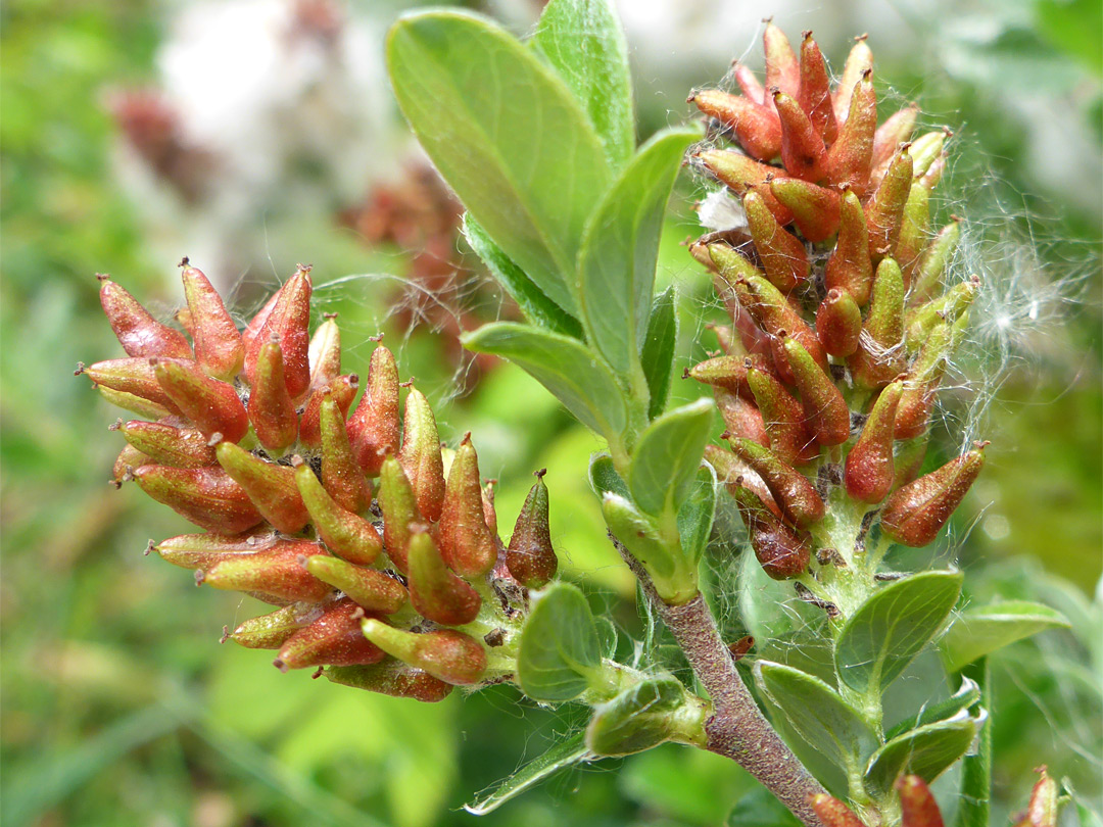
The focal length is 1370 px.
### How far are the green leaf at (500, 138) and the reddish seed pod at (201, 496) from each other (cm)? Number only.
2.2

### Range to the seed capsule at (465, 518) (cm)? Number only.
6.6

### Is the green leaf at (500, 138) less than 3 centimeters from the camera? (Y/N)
N

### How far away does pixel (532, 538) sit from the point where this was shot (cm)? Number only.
6.6

